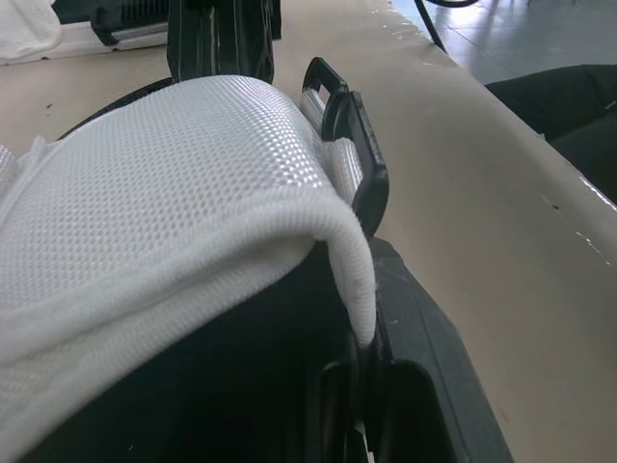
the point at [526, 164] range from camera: 18.7 cm
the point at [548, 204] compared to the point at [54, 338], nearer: the point at [54, 338]
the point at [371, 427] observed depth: 6.3 cm
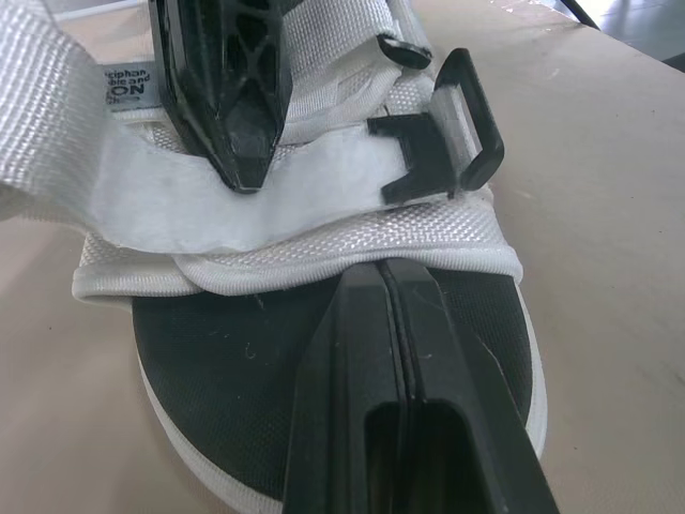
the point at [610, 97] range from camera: 18.6 cm
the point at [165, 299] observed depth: 10.5 cm
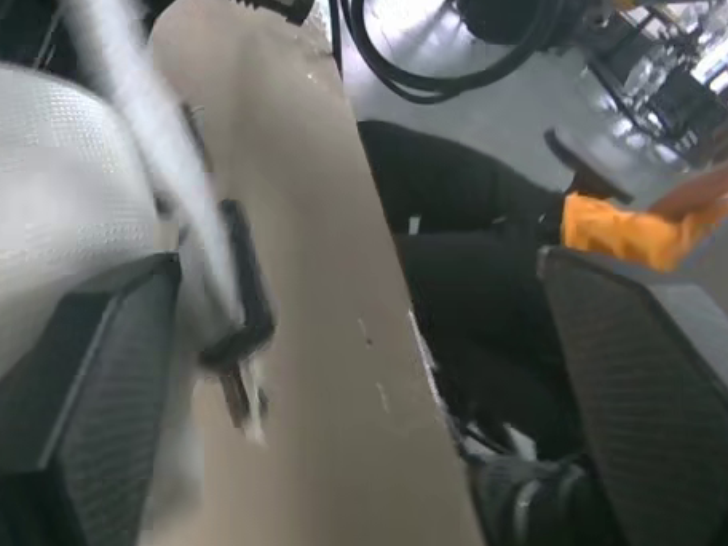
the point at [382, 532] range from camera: 17.6 cm
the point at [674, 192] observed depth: 113.4 cm
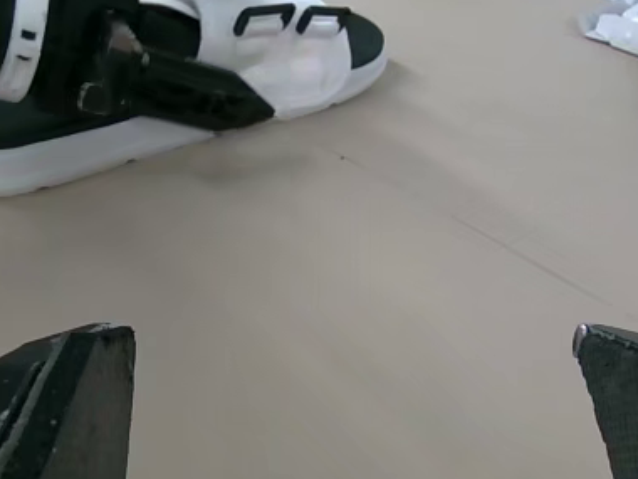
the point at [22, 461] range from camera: 5.9 cm
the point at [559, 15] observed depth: 53.5 cm
